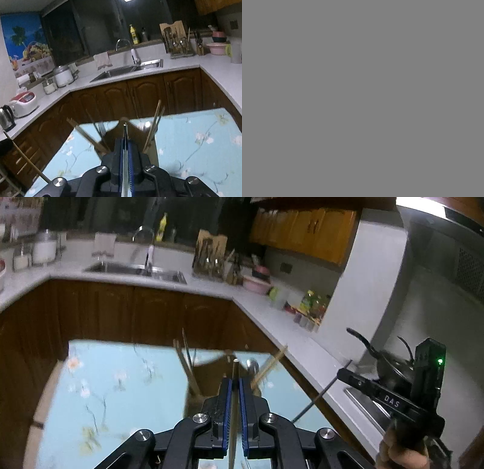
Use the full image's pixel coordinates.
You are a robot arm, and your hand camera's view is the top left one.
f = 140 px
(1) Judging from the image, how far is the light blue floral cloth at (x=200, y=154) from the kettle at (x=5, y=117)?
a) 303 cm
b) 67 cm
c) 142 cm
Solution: c
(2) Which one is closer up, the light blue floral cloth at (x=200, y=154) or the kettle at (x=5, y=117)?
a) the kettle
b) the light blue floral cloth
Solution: b
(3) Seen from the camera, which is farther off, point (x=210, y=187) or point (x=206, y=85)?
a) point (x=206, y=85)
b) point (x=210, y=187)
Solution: a
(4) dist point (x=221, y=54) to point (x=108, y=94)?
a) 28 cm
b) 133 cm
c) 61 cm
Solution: b
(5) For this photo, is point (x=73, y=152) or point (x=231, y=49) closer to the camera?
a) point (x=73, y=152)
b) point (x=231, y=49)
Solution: a
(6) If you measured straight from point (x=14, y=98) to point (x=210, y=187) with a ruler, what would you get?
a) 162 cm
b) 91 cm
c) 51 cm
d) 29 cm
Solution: a
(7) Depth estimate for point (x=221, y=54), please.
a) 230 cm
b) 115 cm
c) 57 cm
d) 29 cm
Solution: b
